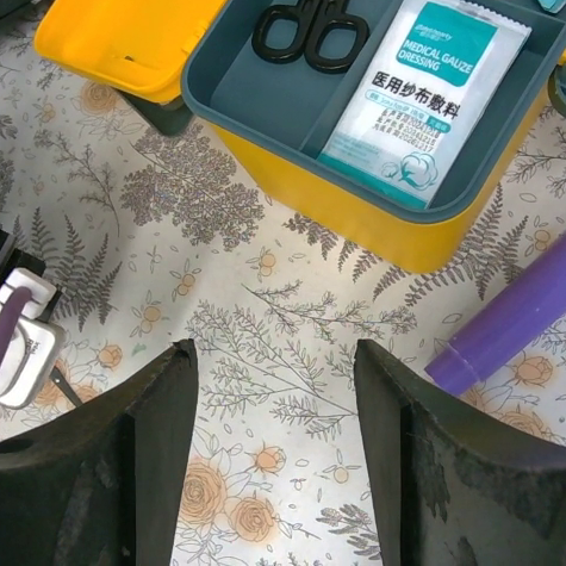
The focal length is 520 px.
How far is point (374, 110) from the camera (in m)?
0.245
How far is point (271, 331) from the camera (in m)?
0.354
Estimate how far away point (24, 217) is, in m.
0.426
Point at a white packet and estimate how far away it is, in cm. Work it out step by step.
Location: (449, 48)
Edges: (370, 65), (476, 122)
Size in pixels = sqrt((476 - 370)^2 + (122 - 65)^2) = 120 px
True size: about 5.7 cm
Distance = focal length * true size / size in pixels = 520 * 5.7 / 120 = 24.7 cm
